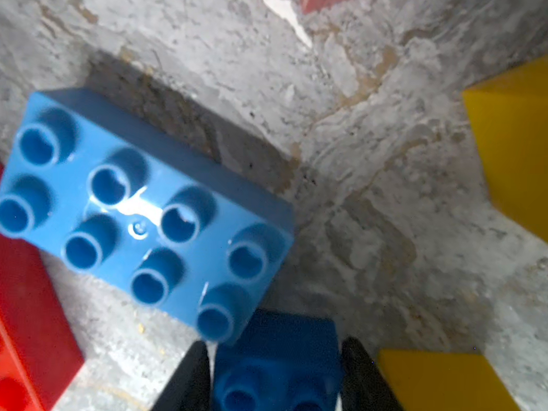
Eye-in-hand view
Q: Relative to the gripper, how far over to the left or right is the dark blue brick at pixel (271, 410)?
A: To line the gripper up with the dark blue brick at pixel (271, 410), it needs to move 2 millimetres left.
